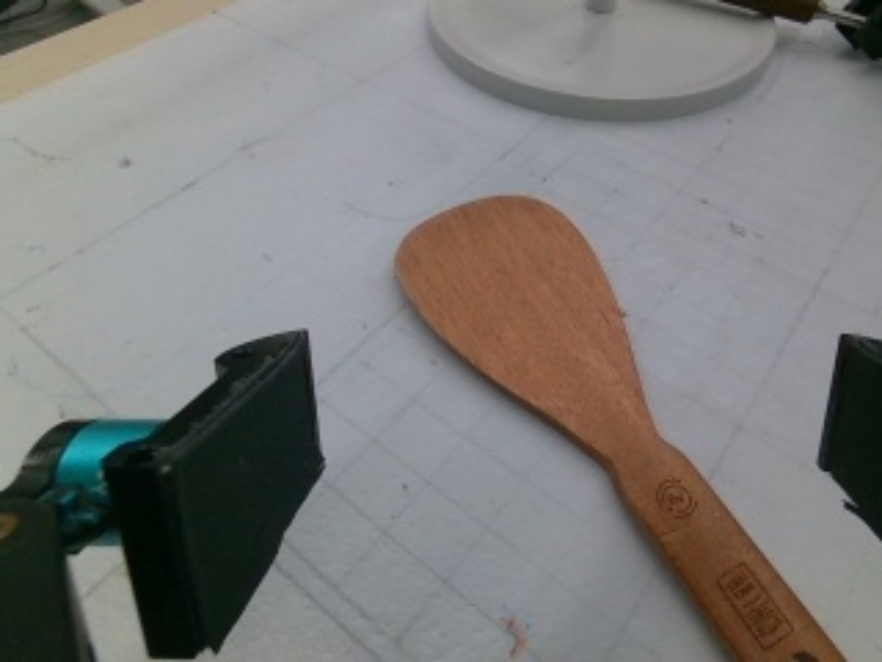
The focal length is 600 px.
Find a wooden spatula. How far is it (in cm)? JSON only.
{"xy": [500, 271], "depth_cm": 23.4}
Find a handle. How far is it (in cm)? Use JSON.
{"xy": [767, 627], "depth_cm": 15.8}
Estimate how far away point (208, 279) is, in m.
0.24
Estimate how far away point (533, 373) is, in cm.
20.7
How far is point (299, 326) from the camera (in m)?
0.22
